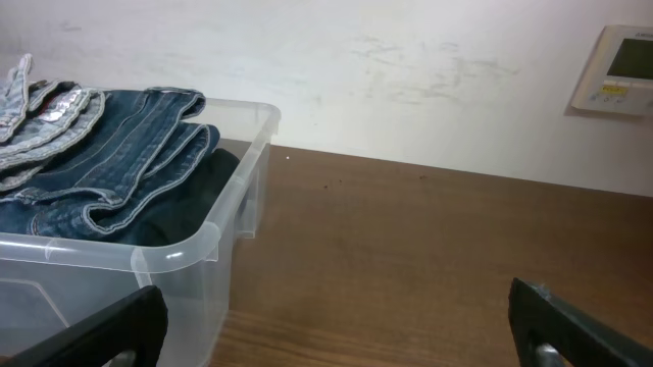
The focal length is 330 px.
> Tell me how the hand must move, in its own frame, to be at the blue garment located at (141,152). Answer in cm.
Left by 15.5 cm / down by 2.1 cm / forward by 19.1 cm
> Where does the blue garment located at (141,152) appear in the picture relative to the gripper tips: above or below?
Above
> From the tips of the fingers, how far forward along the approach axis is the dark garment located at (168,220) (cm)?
14.2 cm
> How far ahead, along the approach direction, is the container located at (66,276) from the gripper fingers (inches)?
2.8 in
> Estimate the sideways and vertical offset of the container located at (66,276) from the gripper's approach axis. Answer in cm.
Left by 14.3 cm / down by 5.2 cm
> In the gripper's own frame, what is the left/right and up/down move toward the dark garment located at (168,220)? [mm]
Left by 118 mm / down by 59 mm
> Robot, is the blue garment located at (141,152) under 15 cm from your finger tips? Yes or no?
No
